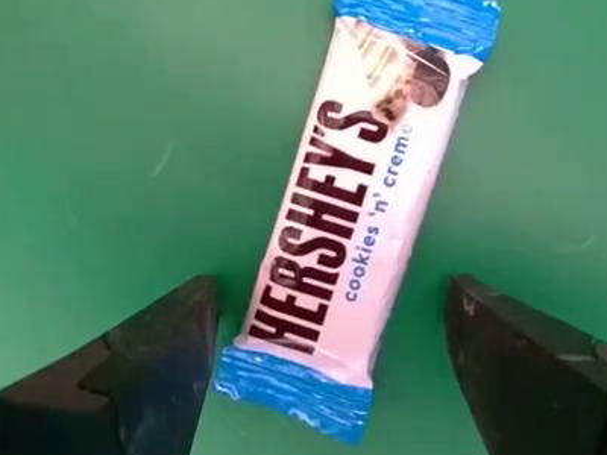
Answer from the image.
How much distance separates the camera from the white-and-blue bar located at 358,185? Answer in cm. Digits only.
9.9
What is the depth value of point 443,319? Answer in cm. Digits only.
10.8
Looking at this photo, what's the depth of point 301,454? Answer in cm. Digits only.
11.0
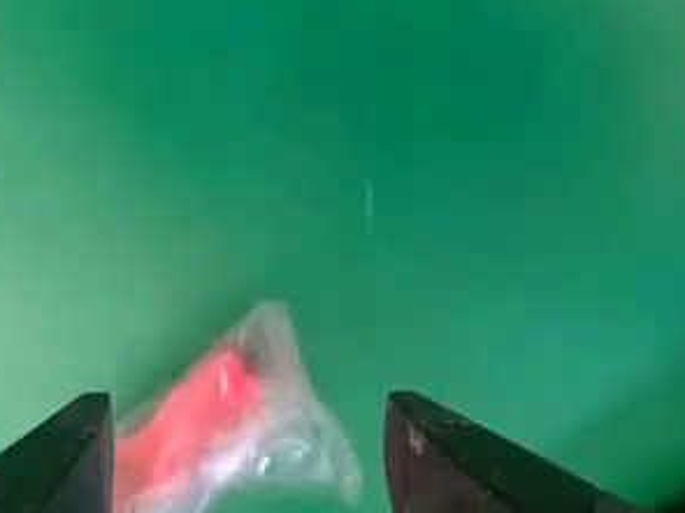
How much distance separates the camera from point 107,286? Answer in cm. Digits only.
13.9
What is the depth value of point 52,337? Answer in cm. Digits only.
14.5
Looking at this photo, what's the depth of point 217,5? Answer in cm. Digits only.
11.4
